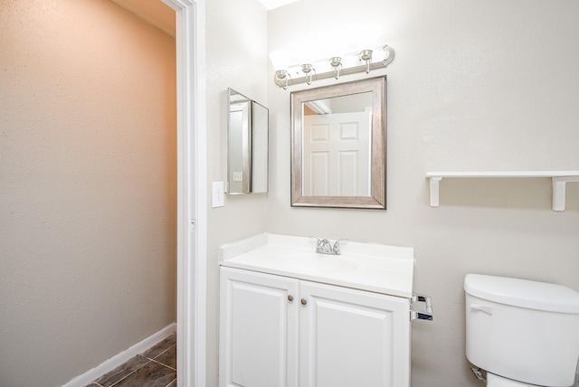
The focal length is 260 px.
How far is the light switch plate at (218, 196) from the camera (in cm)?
133.0
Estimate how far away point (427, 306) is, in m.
1.004
